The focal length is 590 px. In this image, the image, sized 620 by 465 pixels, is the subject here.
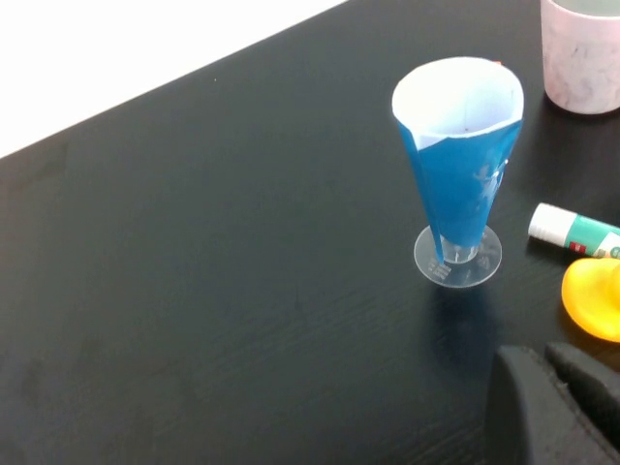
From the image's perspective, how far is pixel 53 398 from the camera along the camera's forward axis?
36.6 centimetres

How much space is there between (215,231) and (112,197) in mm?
104

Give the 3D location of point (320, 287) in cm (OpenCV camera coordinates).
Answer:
(0.5, 3.2, 37.8)

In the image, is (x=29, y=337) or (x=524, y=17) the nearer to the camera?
(x=29, y=337)

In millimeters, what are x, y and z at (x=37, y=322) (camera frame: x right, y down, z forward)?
(-188, 58, 407)

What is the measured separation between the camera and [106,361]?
1.231 ft

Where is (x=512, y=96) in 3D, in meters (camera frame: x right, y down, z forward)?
(0.087, -0.062, 0.258)

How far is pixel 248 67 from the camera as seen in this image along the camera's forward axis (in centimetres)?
55.1

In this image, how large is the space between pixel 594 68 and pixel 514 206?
9.8 cm

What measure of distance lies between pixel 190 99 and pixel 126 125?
0.062 m

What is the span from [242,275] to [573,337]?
0.671 ft

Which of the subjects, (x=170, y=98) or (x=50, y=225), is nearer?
(x=50, y=225)

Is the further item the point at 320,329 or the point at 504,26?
the point at 504,26

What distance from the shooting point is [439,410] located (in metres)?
0.314

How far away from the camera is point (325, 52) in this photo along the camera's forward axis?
1.772 ft

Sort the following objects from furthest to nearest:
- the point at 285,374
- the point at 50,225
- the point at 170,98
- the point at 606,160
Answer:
1. the point at 170,98
2. the point at 50,225
3. the point at 606,160
4. the point at 285,374

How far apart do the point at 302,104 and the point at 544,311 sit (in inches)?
10.46

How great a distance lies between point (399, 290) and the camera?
36.5 centimetres

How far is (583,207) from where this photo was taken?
375 millimetres

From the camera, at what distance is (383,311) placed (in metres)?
0.358

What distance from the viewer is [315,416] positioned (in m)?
0.325

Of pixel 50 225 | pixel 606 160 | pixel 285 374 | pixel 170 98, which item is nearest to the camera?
pixel 285 374

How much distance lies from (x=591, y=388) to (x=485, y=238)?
28.6 cm
